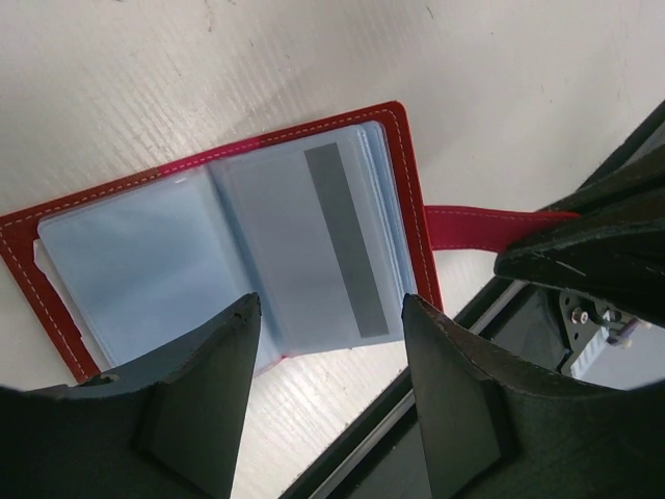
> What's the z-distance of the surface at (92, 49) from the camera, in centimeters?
13.8 centimeters
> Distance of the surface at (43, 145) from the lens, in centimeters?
13.6 centimeters
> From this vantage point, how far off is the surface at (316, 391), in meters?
0.216 meters
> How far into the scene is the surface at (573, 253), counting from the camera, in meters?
0.135 meters
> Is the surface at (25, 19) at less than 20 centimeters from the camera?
Yes
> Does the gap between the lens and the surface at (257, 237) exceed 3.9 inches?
Yes
